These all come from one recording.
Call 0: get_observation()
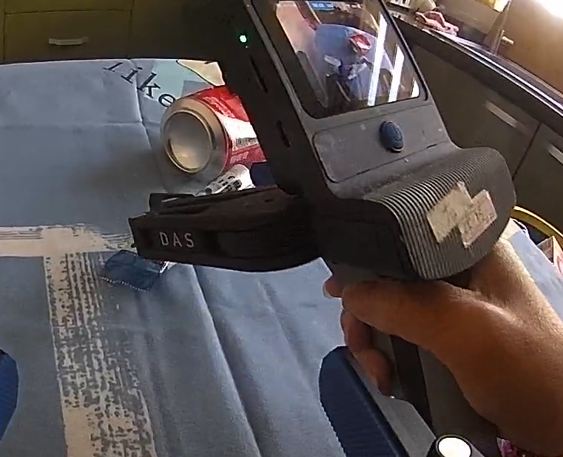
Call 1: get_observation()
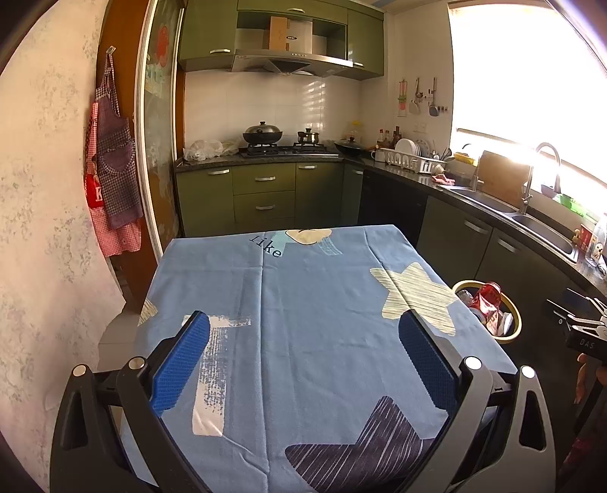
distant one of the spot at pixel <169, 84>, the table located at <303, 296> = The spot at pixel <169, 84>
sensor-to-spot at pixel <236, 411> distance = 0.22 m
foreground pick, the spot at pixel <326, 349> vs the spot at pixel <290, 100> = The spot at pixel <326, 349>
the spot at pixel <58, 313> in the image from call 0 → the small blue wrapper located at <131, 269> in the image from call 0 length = 0.05 m
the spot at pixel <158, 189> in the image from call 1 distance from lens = 1.05 m
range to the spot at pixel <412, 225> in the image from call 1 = 1.19 m
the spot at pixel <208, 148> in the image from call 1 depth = 1.64 m
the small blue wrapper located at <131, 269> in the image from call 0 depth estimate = 0.25 m
